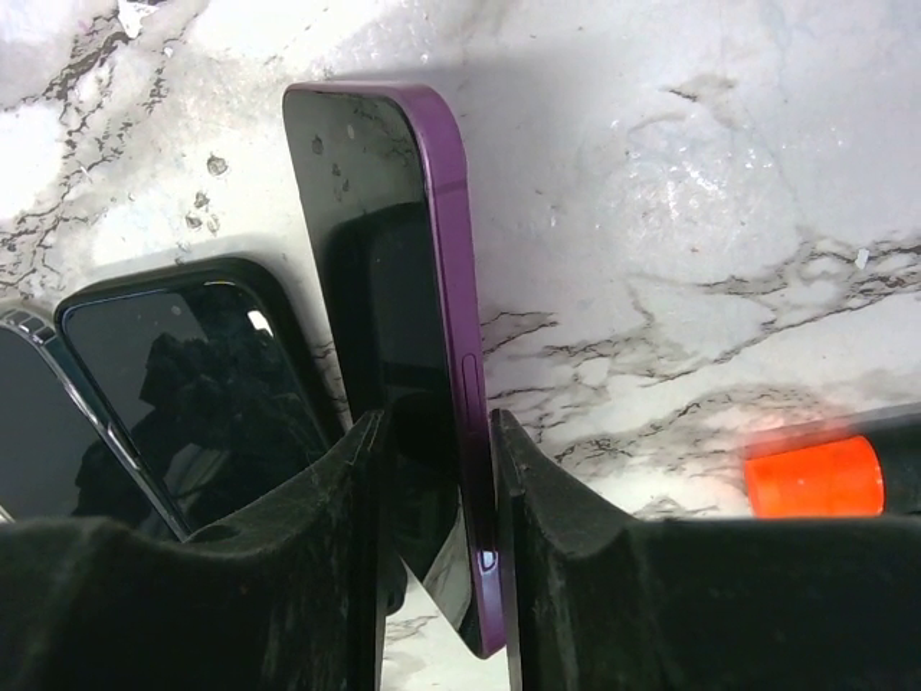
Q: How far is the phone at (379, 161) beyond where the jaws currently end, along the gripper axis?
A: 1.6 centimeters
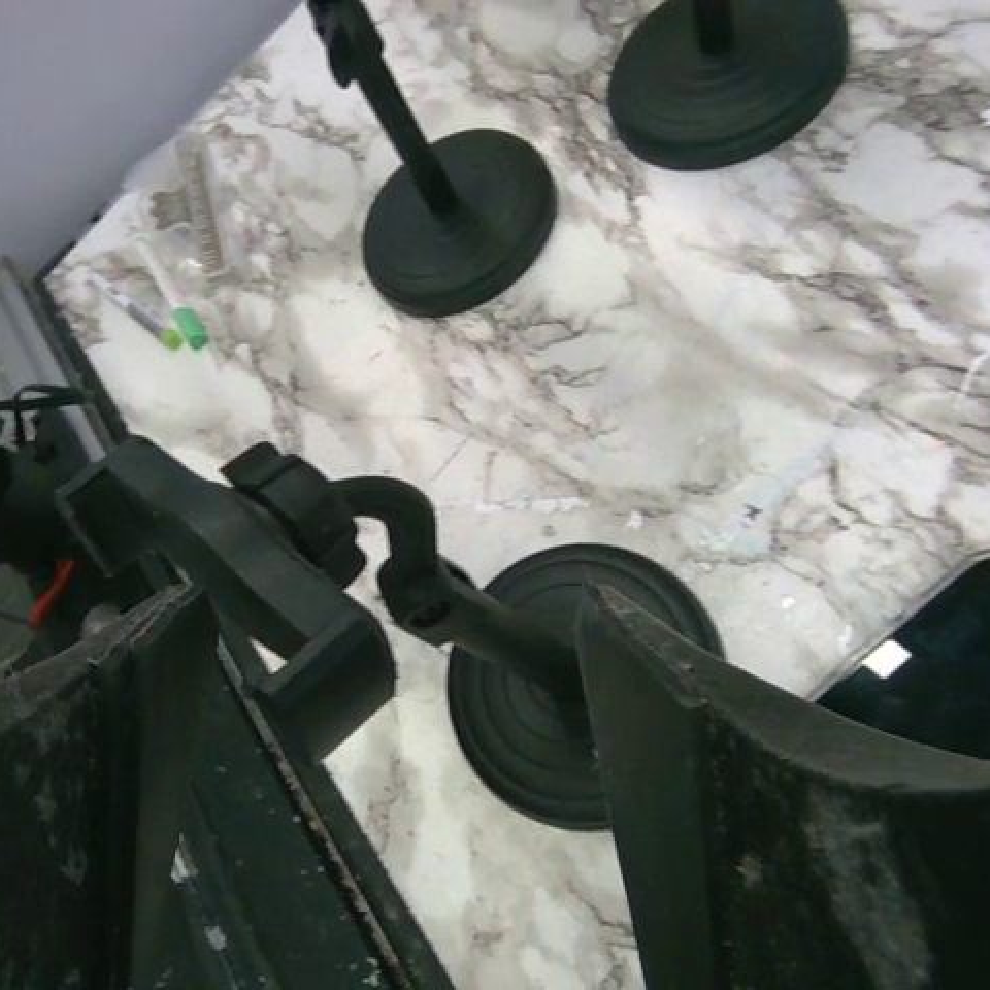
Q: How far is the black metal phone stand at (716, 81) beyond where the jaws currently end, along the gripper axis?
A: 31.3 centimeters
